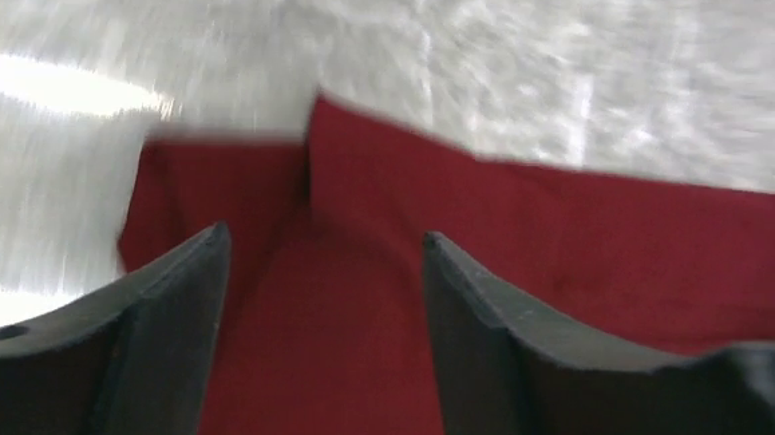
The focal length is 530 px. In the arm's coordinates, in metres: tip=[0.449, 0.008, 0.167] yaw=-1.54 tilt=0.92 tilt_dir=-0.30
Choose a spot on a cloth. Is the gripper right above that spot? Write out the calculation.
Cloth: pixel (321, 406)
Spot straight below the gripper: (230, 204)
Gap right in the image: about 0.054 m
Gap up in the image: about -0.119 m
Image right, in the arm's axes = (cos(yaw), sin(yaw)) = (cos(-1.54), sin(-1.54)) = (0.031, -1.000)
Image up, in the arm's axes = (-sin(yaw), cos(yaw)) = (1.000, 0.031)
Move = gap right * image right + gap up * image up = 0.054 * (0.031, -1.000) + (-0.119) * (1.000, 0.031) = (-0.117, -0.058) m
Target = tip + move = (0.449, 0.008) + (-0.117, -0.058) = (0.332, -0.050) m
Distance to move = sqrt((-0.117)^2 + (-0.058)^2) = 0.131 m
Lined up (within 0.02 m)? 0.131 >= 0.02, so no
